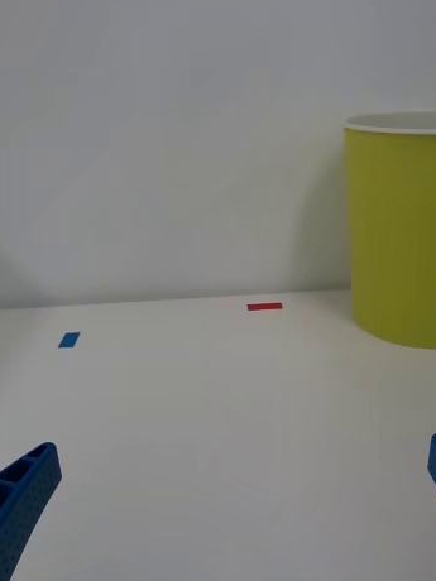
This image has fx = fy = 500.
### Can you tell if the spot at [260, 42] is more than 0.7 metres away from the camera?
no

